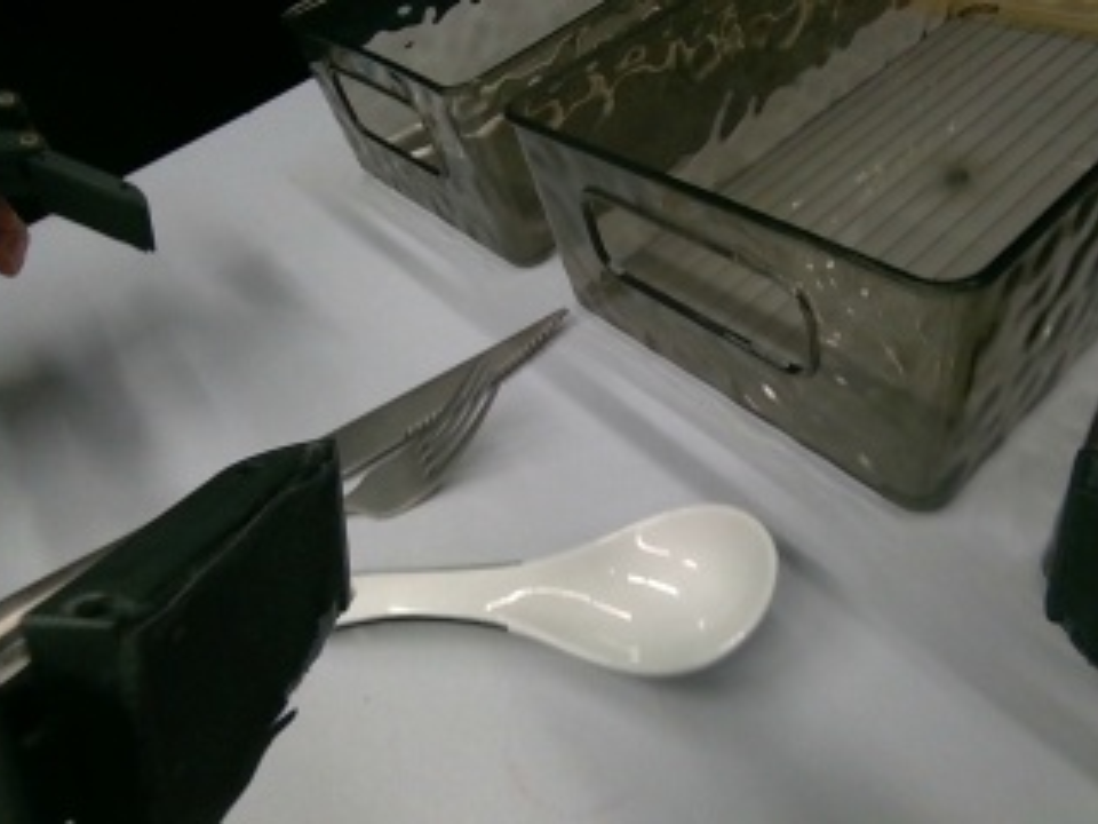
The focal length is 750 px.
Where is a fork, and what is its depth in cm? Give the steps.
Location: (399, 482)
Opposite edges: (372, 512), (501, 375)
Size in the image = sqrt((501 - 372)^2 + (512 - 375)^2) = 188 px
Actual size ≈ 6.2 cm
Distance = focal length * actual size / size in the image = 750 * 6.2 / 188 = 24.7 cm
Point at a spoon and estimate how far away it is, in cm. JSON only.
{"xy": [650, 599], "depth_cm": 18.1}
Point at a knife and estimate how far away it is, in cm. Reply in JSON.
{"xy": [365, 437], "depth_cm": 24.9}
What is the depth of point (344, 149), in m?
0.402
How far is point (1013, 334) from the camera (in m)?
0.160
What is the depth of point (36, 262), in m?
0.403
